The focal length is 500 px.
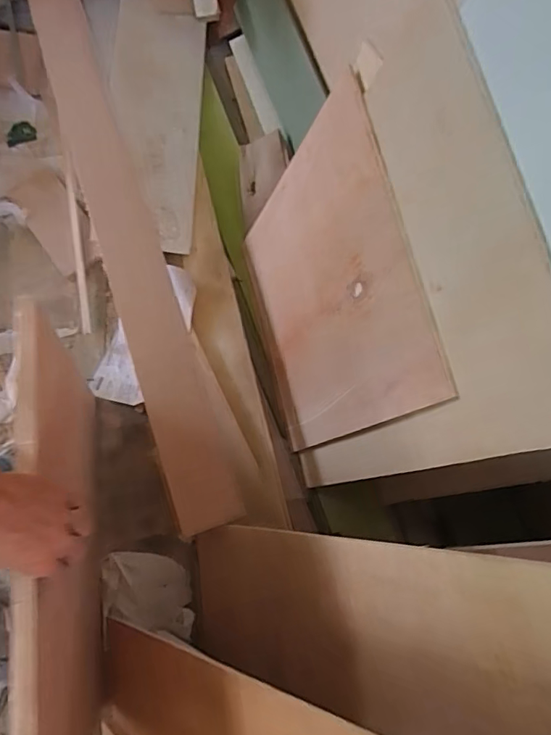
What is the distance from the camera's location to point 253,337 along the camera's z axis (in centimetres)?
107.1

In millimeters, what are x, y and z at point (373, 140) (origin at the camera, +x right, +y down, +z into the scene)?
(118, -273, 604)

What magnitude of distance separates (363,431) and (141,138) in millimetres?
758

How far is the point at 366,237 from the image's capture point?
2.180ft

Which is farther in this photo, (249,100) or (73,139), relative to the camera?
(249,100)

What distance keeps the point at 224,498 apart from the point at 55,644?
0.325 metres

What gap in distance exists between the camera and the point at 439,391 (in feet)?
1.862

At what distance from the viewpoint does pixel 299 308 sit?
87.0 centimetres

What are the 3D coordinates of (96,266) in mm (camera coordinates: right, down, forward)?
(-375, -211, 1050)

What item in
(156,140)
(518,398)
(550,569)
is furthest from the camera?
(156,140)

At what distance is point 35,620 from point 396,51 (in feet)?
2.216

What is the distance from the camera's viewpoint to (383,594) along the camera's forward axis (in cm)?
49.2

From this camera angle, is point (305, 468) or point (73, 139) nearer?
point (305, 468)

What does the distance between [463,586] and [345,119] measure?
0.563 meters

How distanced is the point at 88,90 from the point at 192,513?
0.934 m

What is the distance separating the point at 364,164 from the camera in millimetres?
638

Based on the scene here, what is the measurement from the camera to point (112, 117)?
108.1 cm

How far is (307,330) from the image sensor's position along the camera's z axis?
0.860 m

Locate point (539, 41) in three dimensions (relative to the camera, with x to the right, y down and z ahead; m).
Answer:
(0.264, -0.325, 0.501)

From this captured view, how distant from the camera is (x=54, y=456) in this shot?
600 millimetres

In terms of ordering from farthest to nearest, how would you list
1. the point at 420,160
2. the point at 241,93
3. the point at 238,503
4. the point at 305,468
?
the point at 241,93, the point at 305,468, the point at 238,503, the point at 420,160

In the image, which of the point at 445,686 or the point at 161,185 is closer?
the point at 445,686

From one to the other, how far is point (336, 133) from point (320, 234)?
0.148 m
